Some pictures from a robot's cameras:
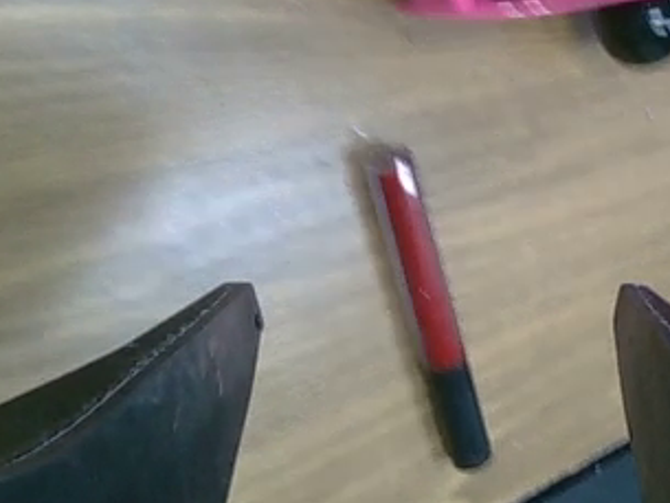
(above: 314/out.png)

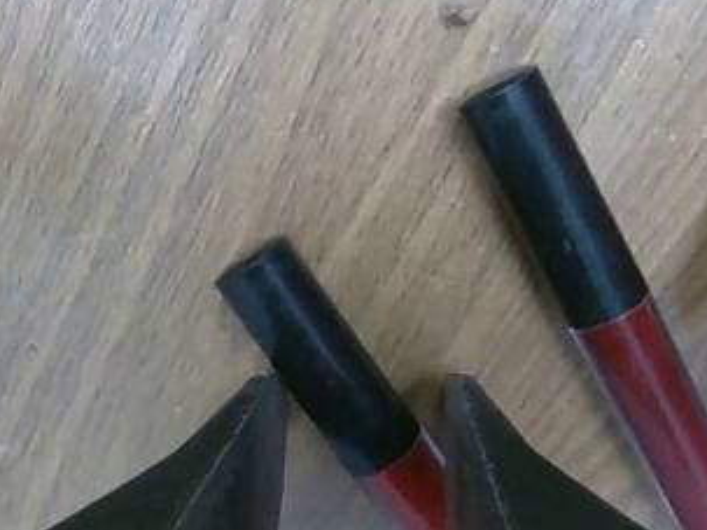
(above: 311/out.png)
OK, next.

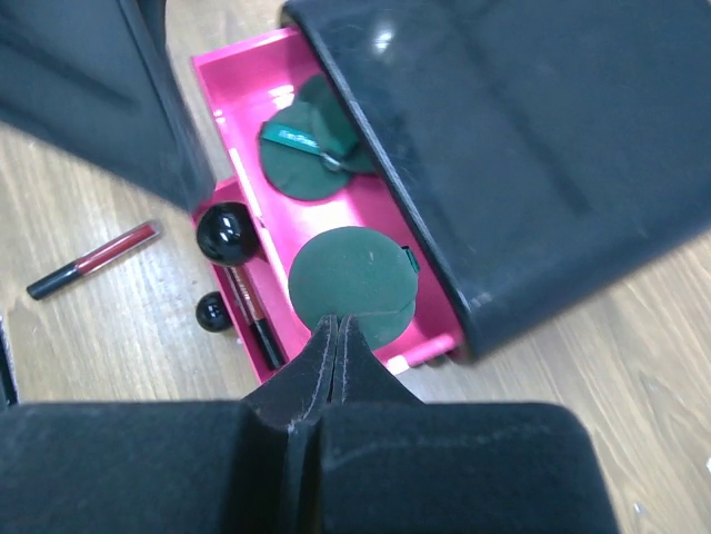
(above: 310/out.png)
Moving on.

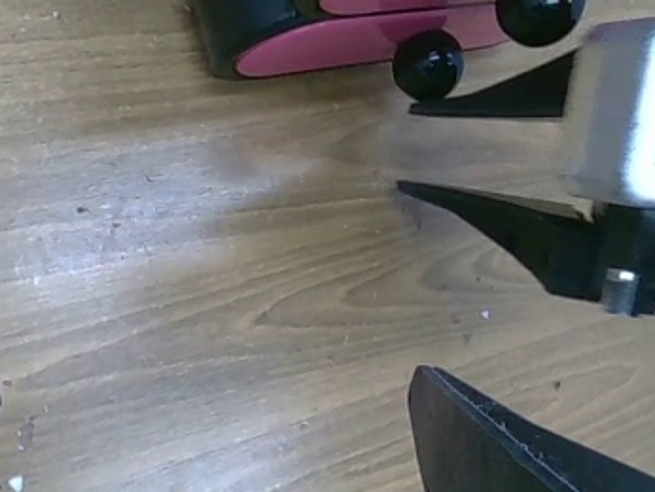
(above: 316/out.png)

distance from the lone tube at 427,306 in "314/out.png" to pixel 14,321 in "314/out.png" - 10.7 cm
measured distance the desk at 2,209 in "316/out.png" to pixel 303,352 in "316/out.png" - 13.5 cm
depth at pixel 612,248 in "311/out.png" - 13.3 cm
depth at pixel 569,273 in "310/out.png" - 17.6 cm
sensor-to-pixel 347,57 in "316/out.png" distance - 32.8 cm
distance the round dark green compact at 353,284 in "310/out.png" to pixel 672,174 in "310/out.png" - 15.4 cm
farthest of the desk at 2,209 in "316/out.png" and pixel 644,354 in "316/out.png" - Pixel 644,354 in "316/out.png"
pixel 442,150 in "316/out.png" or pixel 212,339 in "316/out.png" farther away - Pixel 442,150 in "316/out.png"
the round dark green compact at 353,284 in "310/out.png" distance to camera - 14.1 cm
